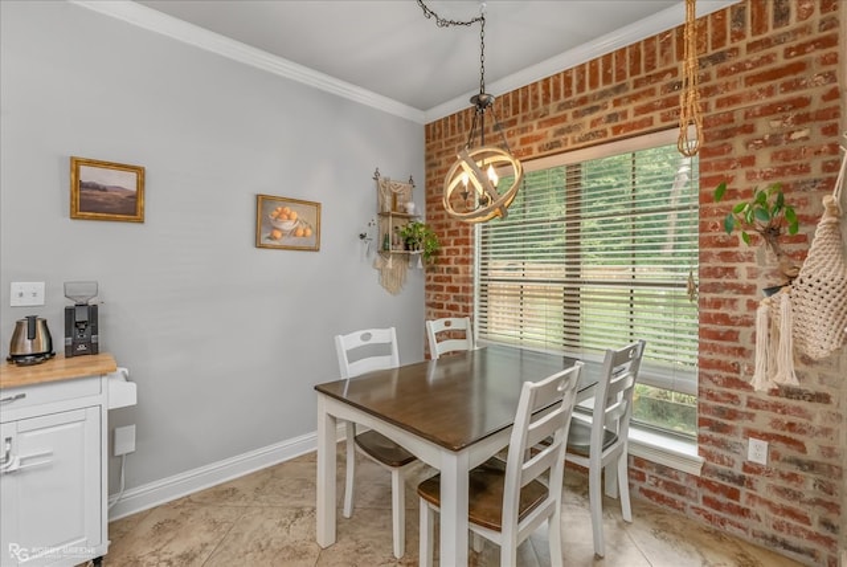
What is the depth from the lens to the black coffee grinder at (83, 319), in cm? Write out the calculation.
Edges: (81, 281), (81, 355)
True size across the line of sight ≈ 35.0 cm
Size in pixels = 355 - 281 = 74 px
Focal length ≈ 400 px
Depth = focal length × true size / size in pixels = 400 × 35.0 / 74 = 189.2 cm
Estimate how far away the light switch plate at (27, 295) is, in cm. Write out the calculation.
Edges: (10, 294), (45, 294)
True size across the line of sight ≈ 16.2 cm
Size in pixels = 45 - 10 = 35 px
Depth = focal length × true size / size in pixels = 400 × 16.2 / 35 = 185.1 cm
